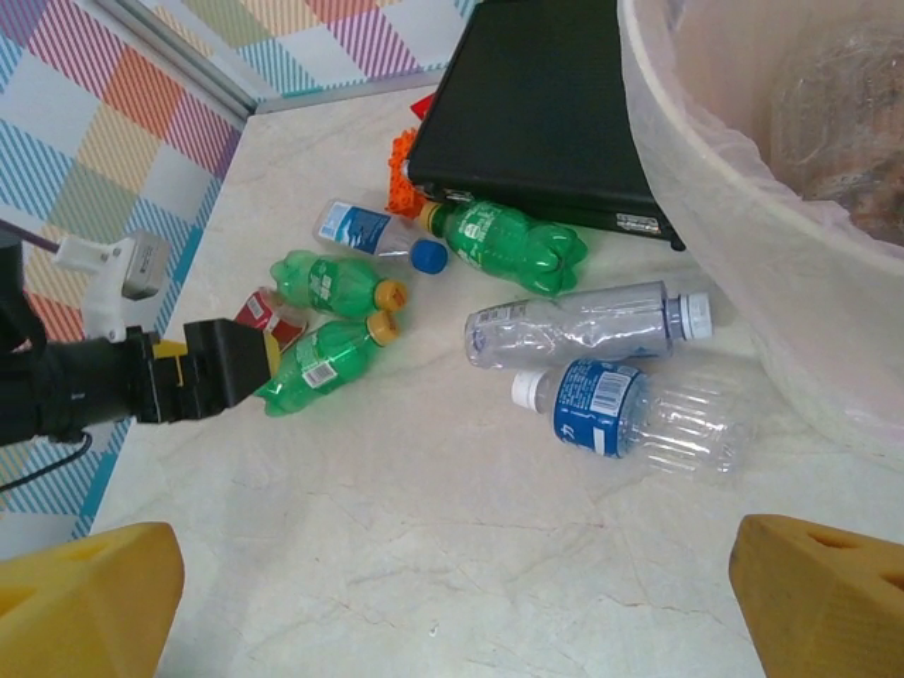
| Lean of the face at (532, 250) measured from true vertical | 71 deg |
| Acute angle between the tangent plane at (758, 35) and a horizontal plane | 86 deg |
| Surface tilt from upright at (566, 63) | 89 deg |
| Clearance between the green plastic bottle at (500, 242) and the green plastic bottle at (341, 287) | 0.05 meters |
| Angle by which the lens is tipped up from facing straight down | 35 deg |
